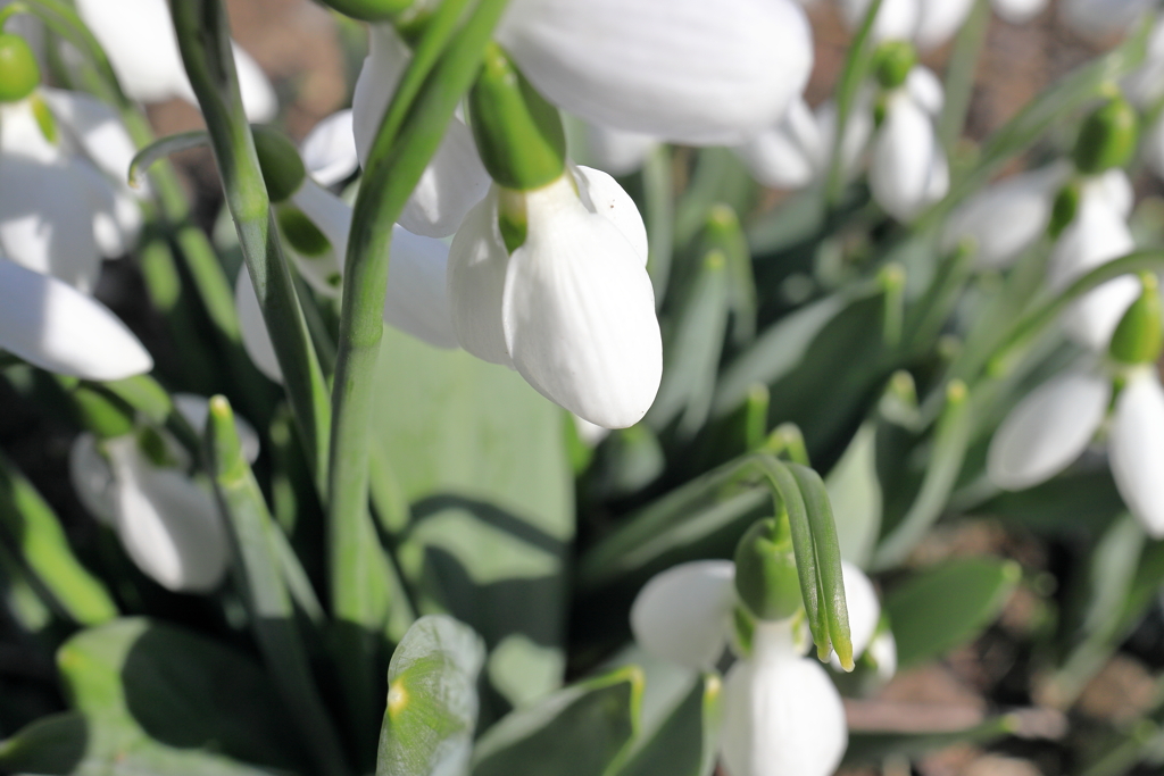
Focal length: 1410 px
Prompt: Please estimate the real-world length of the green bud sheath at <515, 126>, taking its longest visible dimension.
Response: Looks like 1.1 centimeters.

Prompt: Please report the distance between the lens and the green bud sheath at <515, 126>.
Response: I'd estimate 10.0 centimeters.

